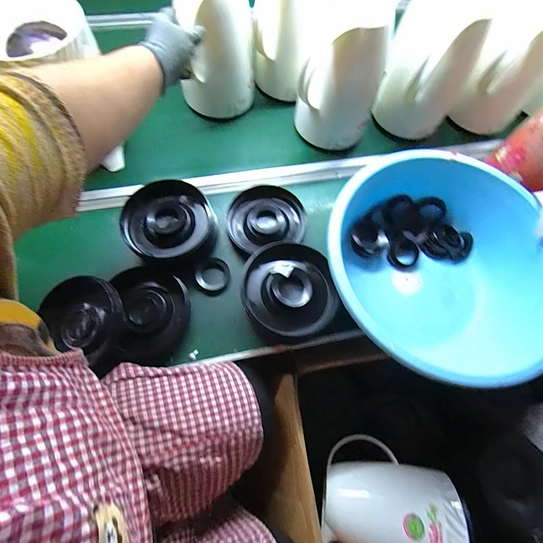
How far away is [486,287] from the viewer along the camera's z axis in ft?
1.747

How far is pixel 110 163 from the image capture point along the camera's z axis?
583 mm

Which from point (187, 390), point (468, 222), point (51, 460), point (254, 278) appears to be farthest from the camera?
point (468, 222)

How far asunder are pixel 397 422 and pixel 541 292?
1.176ft

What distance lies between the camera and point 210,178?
595mm

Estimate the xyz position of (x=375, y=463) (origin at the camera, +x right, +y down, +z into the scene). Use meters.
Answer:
(0.210, 0.389, 0.575)

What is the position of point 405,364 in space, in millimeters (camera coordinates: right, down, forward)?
(176, 122, 374)

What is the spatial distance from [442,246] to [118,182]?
662 millimetres

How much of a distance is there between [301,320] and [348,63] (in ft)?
1.443

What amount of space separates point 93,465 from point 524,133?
2.619 ft

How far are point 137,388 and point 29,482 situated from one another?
21.8 cm

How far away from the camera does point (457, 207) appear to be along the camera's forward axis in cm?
54.0

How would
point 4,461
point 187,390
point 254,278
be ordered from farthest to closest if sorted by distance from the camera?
point 254,278
point 187,390
point 4,461

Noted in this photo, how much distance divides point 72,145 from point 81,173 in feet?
0.104

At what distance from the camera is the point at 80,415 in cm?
25.5

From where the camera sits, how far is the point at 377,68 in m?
0.506

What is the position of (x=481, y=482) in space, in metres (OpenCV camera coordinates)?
(0.394, 0.397, 0.534)

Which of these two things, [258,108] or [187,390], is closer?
[187,390]

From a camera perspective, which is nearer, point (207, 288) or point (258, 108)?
point (207, 288)

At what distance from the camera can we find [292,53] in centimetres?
60.0

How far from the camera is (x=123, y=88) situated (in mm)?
361

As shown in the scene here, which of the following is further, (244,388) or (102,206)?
(102,206)

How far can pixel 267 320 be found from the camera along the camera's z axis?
45.8 centimetres
